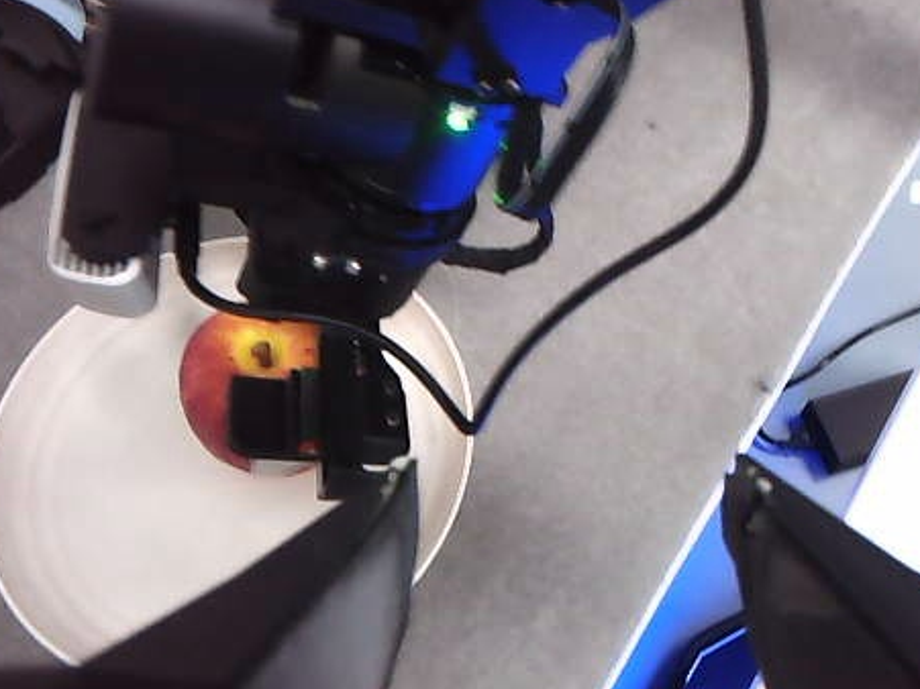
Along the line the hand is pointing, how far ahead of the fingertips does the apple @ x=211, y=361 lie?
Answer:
19.5 centimetres.
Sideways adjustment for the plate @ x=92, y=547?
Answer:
20.2 centimetres to the left.
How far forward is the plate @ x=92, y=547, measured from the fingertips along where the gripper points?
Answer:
21.6 centimetres.
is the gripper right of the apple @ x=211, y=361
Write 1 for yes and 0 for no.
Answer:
1
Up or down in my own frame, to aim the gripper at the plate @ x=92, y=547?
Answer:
Down.
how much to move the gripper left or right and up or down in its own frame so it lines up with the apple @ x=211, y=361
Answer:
13.2 centimetres to the left, 6.8 centimetres down.
